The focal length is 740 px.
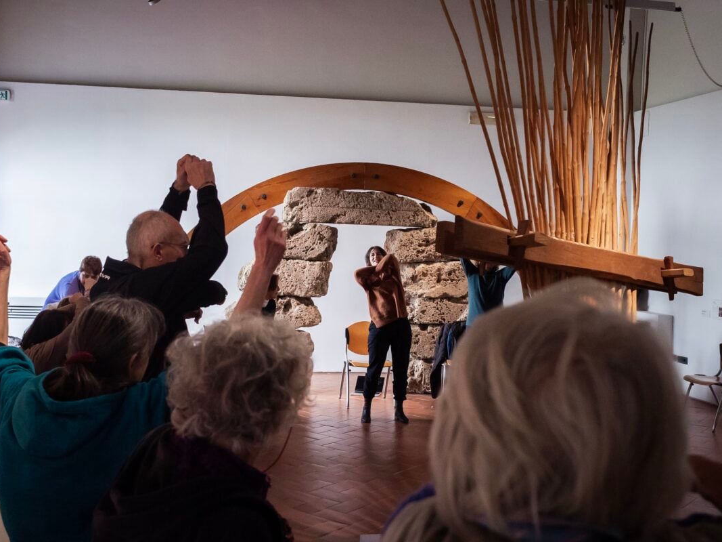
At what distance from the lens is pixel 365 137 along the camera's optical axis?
30.9ft

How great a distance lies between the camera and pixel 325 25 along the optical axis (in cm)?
896

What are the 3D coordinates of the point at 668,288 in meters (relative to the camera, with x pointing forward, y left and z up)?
(1.72, -0.72, -0.04)

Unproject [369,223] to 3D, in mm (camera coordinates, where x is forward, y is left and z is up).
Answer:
(7507, -89, 484)

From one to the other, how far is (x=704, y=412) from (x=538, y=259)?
22.7 ft

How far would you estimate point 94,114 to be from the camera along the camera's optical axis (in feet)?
29.3

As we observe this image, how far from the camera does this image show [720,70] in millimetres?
7630

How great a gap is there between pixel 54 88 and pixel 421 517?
30.4 feet

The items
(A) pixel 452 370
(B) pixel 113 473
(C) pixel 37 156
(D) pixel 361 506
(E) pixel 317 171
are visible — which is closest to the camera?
(A) pixel 452 370

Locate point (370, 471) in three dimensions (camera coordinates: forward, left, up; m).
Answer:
(5.06, -0.06, -1.37)

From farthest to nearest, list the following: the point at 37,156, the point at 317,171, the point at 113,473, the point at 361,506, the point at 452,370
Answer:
the point at 37,156 > the point at 317,171 > the point at 361,506 > the point at 113,473 > the point at 452,370

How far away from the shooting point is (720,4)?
25.0ft

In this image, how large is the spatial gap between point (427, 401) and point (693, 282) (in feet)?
20.0

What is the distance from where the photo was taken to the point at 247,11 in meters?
8.73

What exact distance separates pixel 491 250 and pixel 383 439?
4739 mm

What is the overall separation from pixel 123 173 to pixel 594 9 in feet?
26.6

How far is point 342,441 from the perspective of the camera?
19.4ft

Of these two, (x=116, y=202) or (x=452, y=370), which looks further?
(x=116, y=202)

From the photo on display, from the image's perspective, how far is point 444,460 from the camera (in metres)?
0.71

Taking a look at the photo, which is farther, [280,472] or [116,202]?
[116,202]

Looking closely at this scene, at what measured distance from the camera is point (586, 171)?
1669 millimetres

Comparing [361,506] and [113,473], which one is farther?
[361,506]

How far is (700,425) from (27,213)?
7.64 m
